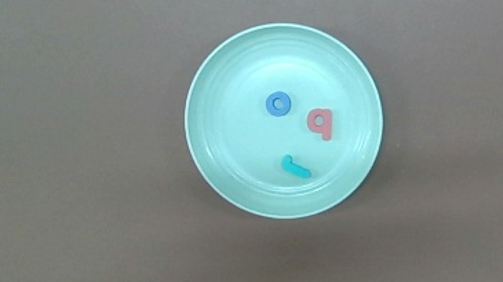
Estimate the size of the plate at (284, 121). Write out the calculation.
True size ≈ 19.6 cm
Edges: (185, 121), (382, 121)
Size in pixels = 382 - 185 = 197 px
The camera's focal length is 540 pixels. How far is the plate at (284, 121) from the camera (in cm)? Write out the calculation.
Distance = focal length · true size / size in pixels = 540 · 19.6 / 197 = 53.7 cm
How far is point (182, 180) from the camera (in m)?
0.568
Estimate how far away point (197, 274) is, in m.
0.585
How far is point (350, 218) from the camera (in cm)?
57.6
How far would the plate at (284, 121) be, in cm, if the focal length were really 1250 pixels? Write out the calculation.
Distance = focal length · true size / size in pixels = 1250 · 19.6 / 197 = 124.4 cm
